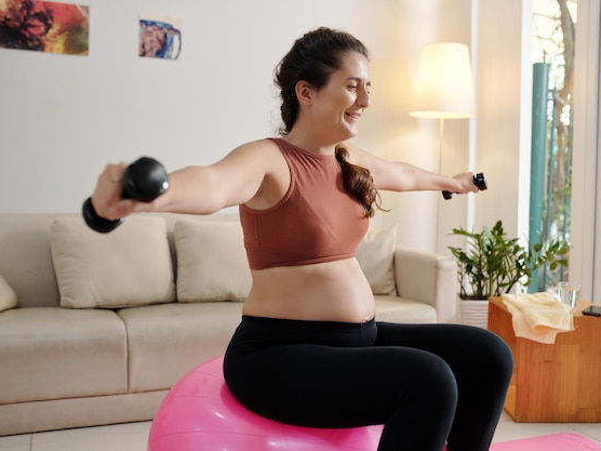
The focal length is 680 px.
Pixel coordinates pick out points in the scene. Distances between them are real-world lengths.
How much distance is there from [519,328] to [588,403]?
16.6 inches

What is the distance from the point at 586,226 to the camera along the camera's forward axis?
353cm

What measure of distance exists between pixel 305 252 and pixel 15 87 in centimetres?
249

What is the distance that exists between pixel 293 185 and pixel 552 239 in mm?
2742

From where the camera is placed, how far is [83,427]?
264 cm

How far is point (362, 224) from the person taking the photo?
1.60 m

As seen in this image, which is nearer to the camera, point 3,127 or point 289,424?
point 289,424

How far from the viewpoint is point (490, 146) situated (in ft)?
13.8

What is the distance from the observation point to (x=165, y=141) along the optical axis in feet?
12.1

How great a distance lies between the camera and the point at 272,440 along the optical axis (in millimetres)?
1392

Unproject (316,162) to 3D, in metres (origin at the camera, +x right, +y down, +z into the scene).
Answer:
(0.04, -0.14, 1.57)

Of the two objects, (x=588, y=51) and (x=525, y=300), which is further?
(x=588, y=51)

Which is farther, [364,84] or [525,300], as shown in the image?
[525,300]

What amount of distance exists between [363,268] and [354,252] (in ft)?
6.15

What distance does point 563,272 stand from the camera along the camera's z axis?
3.75 meters

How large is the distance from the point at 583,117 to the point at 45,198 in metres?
2.80

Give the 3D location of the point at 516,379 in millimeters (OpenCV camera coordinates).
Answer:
(875, 623, 2739)

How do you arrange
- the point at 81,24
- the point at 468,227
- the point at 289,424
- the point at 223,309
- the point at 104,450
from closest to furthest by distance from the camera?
the point at 289,424 < the point at 104,450 < the point at 223,309 < the point at 81,24 < the point at 468,227

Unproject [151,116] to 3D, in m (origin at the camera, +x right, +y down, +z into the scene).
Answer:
(-0.79, -0.58, 3.65)

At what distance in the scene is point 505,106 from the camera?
406 cm

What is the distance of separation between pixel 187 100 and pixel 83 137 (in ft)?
1.92

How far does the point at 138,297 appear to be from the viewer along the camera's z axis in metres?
3.05

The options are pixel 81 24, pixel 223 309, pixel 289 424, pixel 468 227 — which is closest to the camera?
pixel 289 424
